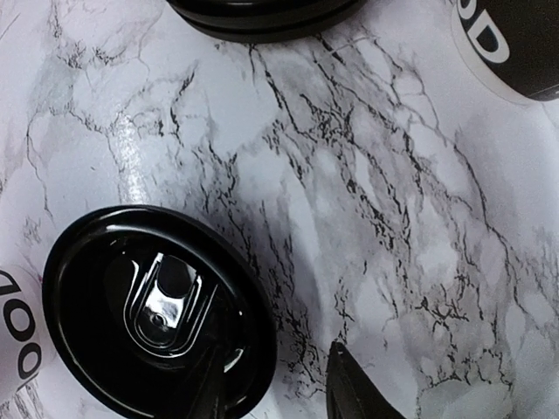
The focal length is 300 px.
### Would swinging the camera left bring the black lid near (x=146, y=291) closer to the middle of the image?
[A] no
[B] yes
B

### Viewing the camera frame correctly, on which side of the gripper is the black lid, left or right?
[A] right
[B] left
B

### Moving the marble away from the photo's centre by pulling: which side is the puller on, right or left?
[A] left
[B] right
B

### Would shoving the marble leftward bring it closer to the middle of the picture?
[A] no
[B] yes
B

